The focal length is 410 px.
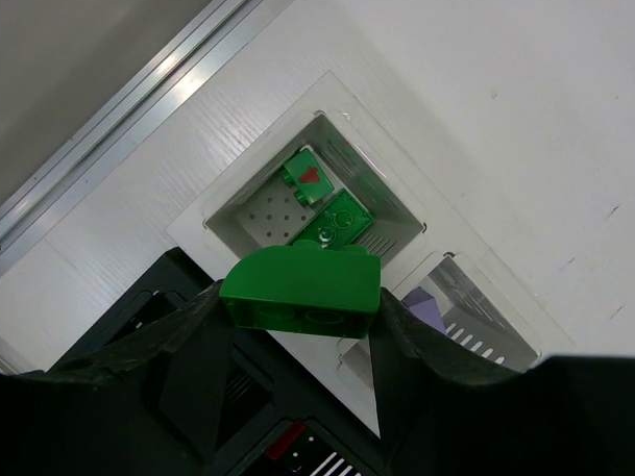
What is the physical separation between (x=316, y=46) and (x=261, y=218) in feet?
0.452

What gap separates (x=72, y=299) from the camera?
314mm

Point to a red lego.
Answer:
[286, 440]

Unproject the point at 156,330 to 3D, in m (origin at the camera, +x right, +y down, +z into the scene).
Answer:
(-0.038, 0.022, 0.095)

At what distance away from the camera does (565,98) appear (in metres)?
0.330

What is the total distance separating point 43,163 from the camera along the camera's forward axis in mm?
330

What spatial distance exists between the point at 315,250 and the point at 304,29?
0.239m

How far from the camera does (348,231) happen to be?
0.283 meters

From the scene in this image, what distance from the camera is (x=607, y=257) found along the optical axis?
1.131ft

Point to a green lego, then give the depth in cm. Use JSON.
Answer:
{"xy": [297, 272], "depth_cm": 12.8}

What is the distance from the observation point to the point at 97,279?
31.3cm

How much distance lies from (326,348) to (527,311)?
0.103 meters

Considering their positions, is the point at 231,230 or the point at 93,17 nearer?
the point at 231,230

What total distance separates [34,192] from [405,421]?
360 mm

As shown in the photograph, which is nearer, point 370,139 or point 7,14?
point 370,139

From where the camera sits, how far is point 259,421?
19.8 centimetres

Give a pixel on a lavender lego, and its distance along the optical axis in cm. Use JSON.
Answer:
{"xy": [422, 305], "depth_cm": 27.6}

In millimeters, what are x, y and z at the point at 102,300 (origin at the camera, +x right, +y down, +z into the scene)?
(-167, 49, 315)

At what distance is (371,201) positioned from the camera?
0.252 metres

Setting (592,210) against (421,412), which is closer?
(421,412)

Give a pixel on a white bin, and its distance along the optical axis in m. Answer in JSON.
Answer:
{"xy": [264, 214], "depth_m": 0.293}
